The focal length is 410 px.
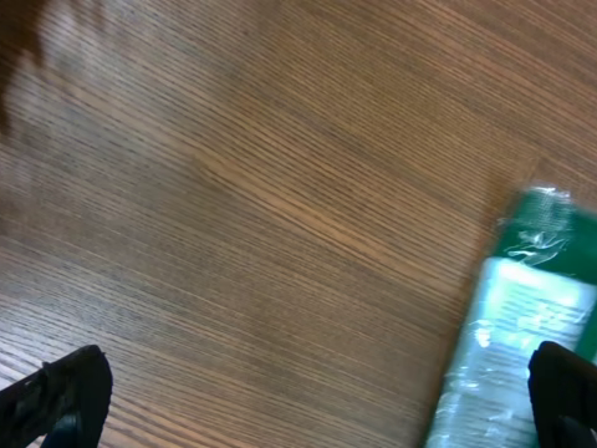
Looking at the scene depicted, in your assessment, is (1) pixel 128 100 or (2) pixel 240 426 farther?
(2) pixel 240 426

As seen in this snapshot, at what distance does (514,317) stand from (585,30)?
0.167 m

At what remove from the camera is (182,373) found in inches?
8.56

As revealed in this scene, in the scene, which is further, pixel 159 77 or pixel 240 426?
pixel 240 426

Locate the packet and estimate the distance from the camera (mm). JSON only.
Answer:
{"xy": [569, 325], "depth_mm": 222}

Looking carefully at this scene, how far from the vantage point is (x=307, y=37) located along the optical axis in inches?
8.12

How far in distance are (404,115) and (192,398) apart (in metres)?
0.190

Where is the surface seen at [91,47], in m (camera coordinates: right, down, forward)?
(-0.099, -0.085, 0.199)

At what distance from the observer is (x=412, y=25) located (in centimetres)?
21.0

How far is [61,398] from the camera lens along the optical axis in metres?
0.079

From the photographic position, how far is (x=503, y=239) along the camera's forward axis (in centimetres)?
22.3

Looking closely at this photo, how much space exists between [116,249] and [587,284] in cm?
26.0

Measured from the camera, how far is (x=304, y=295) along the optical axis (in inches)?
8.58

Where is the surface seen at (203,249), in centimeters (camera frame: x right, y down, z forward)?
(-4.9, 1.3, 21.2)

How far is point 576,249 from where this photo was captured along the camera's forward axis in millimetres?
223

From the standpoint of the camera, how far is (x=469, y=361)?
8.71 inches
